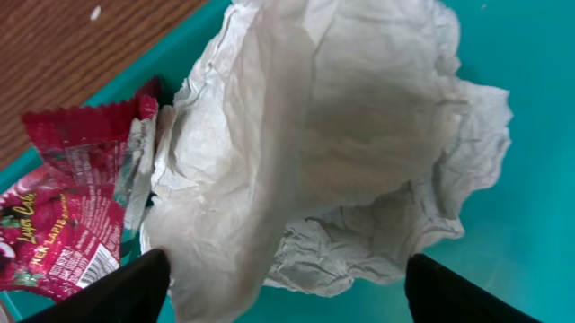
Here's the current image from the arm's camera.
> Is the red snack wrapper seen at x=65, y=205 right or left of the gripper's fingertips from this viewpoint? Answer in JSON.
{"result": "left"}
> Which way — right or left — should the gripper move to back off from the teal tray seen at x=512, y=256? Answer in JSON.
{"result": "left"}
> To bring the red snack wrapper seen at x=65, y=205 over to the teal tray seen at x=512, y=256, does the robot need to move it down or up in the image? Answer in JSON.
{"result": "down"}
